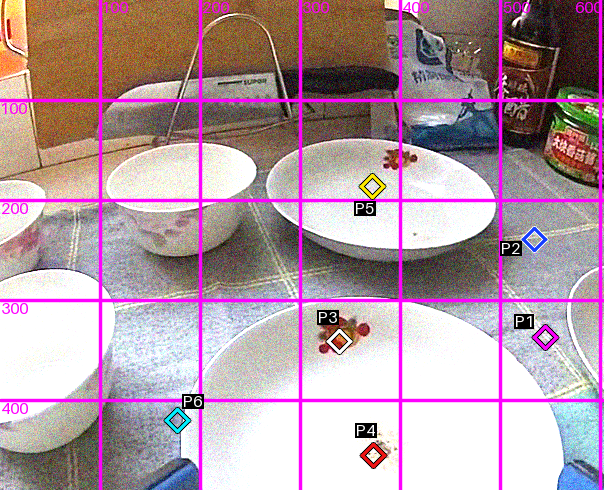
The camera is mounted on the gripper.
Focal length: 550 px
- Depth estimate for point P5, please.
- about 484 millimetres
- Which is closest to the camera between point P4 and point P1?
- point P4
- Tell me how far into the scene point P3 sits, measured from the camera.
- about 308 millimetres
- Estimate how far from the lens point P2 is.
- about 433 millimetres
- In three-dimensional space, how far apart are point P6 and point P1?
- about 240 millimetres
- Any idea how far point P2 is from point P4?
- about 265 millimetres
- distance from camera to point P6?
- about 278 millimetres
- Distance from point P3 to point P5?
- about 210 millimetres
